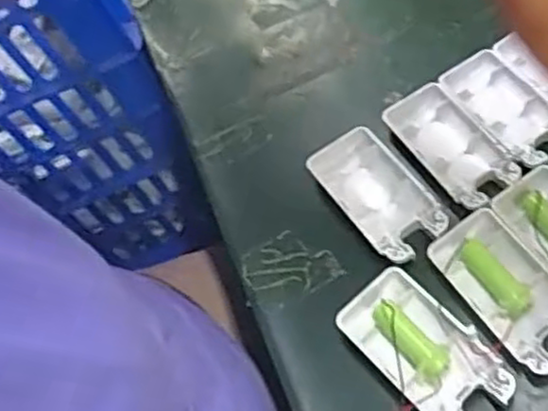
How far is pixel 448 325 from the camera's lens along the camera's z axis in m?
0.356

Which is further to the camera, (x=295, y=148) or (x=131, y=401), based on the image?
(x=295, y=148)

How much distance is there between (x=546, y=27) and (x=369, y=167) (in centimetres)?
20.1

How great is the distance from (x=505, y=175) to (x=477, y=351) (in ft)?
0.349

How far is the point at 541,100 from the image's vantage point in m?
0.410

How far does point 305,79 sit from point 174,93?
0.309ft

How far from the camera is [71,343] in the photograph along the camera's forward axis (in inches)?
10.66

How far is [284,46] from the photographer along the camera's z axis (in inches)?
20.46

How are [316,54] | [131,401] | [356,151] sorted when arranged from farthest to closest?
1. [316,54]
2. [356,151]
3. [131,401]

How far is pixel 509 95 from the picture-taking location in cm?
42.6

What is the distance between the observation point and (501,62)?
1.430 ft

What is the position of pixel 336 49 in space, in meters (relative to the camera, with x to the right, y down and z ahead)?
(0.047, -0.114, 0.503)

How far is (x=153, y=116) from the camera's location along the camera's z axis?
619mm

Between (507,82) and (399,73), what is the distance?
79mm

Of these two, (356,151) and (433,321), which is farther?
(356,151)

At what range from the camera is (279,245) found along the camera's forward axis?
0.424 meters

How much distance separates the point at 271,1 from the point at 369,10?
83mm

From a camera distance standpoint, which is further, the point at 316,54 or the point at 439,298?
the point at 316,54

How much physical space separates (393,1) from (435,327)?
0.263 metres

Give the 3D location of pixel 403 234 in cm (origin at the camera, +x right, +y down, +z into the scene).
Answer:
(7.5, 1.7, 39.4)

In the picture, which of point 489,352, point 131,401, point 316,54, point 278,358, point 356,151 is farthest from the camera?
point 316,54

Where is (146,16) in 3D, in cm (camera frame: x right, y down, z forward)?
(-9.4, -15.0, 57.8)

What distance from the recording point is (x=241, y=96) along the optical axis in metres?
0.501
